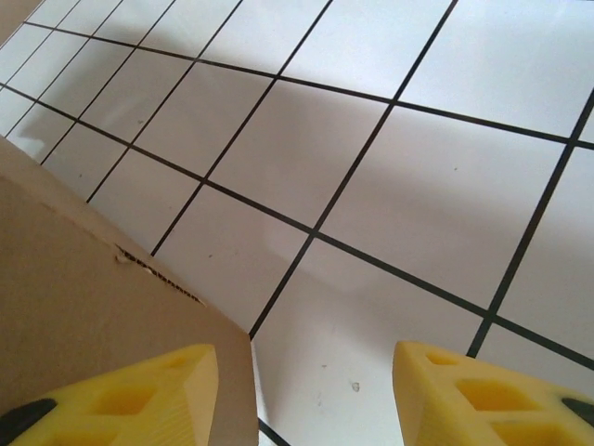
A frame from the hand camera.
How much farther from the viewer is the point at (240, 82) than the point at (484, 39)?
(1) 3.9 centimetres
(2) 7.0 centimetres
(3) 1.2 centimetres
(4) 2.2 centimetres
2
delta depth the point at (211, 37) vs the point at (406, 57)?
(1) 9.6 centimetres
(2) 19.9 centimetres
(3) 4.6 centimetres
1
